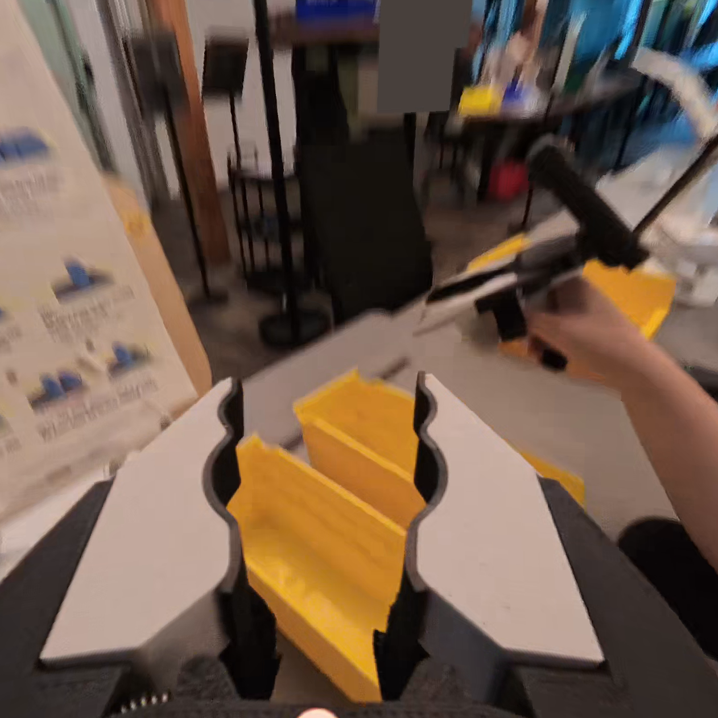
How much farther from the viewer is the point at (172, 139) than the grey table seen at (524, 405)? Answer: approx. 1.662 m
How much farther from the viewer is the point at (522, 263) than the point at (655, 660)? Answer: approx. 0.377 m
How much farther from the viewer is the point at (532, 52) than the point at (560, 324)? Answer: approx. 4.118 m
Give me the range from the camera to the point at (631, 605). Answer: approx. 0.066 m
Would the point at (110, 560) be more than 0.1 m from the camera in this shot? Answer: no
Could you tell me how far apart the point at (110, 560) and the point at (631, 605) really are? Answer: approx. 0.081 m
Between the point at (522, 263) and the grey table seen at (524, 405), what's the distance? Answer: approx. 0.313 m
